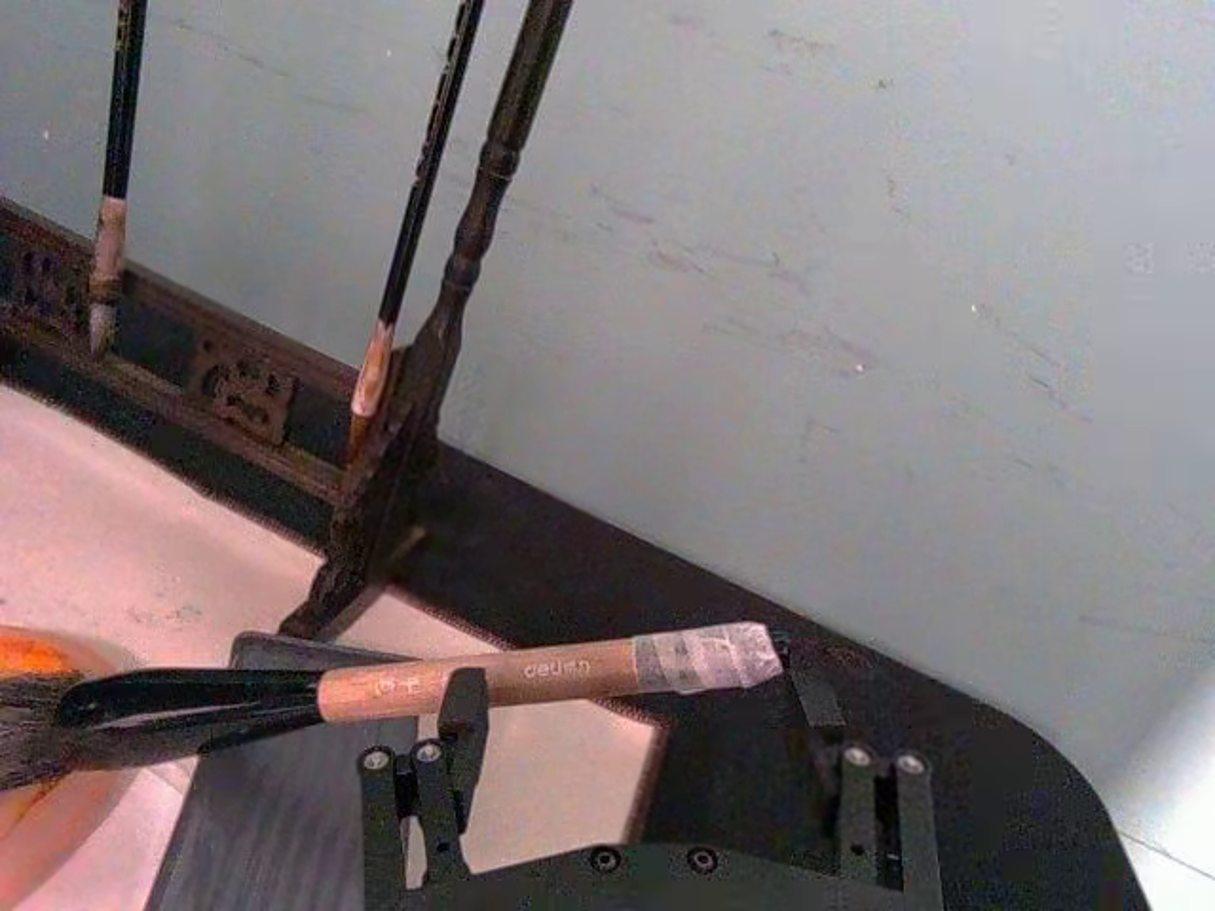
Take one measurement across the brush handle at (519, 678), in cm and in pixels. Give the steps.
Real span ≈ 10.7 cm
Edge pixels: (317, 701), (774, 651)
Span in pixels = √((774 − 317)² + (701 − 651)²) = 460 px
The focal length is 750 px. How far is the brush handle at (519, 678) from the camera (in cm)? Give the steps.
Depth = focal length × real span / span in pixels = 750 × 10.7 / 460 = 17.4 cm
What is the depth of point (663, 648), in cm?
18.2
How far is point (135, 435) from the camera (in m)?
0.382
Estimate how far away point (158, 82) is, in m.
0.472
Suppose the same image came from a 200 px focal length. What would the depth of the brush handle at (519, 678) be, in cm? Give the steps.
Depth = focal length × real span / span in pixels = 200 × 10.7 / 460 = 4.7 cm
